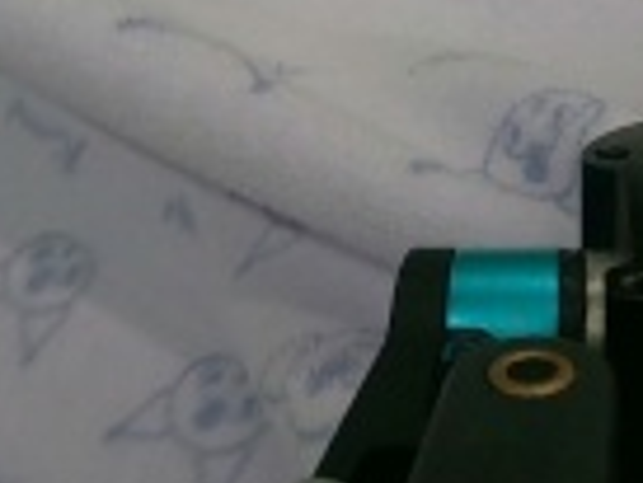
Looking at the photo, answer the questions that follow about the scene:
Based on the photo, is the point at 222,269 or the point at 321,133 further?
the point at 222,269

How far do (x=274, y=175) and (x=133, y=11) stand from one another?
0.041 metres

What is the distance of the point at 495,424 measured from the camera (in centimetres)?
6.4

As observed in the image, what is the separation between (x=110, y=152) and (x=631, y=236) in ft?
0.536

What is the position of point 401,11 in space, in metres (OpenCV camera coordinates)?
(0.017, -0.050, 0.220)

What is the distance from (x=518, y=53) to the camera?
0.208 meters

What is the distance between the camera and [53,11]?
192 millimetres

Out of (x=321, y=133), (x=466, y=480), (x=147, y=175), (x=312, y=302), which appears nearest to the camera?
(x=466, y=480)

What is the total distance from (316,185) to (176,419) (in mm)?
56

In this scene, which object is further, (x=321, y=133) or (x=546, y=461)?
(x=321, y=133)

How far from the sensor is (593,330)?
7.9 centimetres

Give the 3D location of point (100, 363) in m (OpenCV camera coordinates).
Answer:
(-0.040, 0.023, 0.211)

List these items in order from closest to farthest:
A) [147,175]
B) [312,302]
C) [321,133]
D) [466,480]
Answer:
[466,480] < [321,133] < [312,302] < [147,175]

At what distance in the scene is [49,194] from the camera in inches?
9.31

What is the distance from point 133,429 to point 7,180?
0.073 meters

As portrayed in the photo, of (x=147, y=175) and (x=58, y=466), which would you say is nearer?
(x=58, y=466)

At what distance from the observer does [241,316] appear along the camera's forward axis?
0.201 metres

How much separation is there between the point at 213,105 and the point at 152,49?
0.016 meters

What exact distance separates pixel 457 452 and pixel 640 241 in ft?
0.105

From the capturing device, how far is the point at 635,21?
0.205 metres

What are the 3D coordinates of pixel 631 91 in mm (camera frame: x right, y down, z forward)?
(61, -30, 194)

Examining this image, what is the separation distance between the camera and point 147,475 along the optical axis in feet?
0.636

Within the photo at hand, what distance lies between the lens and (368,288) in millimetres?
188
